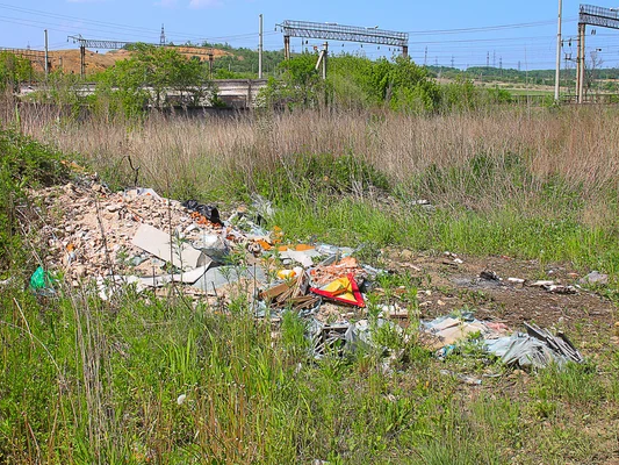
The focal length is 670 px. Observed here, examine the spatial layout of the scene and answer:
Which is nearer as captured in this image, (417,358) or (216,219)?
(417,358)

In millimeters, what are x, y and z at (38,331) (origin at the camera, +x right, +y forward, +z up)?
(-1672, 4150, -614)

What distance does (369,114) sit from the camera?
41.9 feet

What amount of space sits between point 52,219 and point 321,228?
3119mm

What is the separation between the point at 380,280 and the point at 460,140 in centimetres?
477

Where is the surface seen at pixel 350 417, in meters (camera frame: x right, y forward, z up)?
(0.22, 3.57, -0.99)

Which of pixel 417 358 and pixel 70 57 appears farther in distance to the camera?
pixel 70 57

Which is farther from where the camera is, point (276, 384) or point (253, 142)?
point (253, 142)

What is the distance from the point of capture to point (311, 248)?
7.38 m

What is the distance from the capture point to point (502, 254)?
7448mm

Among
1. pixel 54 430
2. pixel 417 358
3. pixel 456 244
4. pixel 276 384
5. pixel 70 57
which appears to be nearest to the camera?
pixel 54 430

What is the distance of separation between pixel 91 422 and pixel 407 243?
17.1 ft

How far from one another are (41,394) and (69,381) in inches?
5.5

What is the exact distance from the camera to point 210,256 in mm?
6340

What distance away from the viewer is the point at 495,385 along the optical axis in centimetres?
413

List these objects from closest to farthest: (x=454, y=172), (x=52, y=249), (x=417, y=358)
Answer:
(x=417, y=358) → (x=52, y=249) → (x=454, y=172)

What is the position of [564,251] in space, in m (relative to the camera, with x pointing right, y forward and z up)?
(2.76, 7.22, -0.21)

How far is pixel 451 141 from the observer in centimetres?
1015

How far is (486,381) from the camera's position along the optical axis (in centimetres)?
418

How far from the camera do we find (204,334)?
4.09 m

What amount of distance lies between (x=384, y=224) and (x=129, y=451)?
5429 mm

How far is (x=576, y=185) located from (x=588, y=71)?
1404 inches

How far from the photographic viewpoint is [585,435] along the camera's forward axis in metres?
3.43
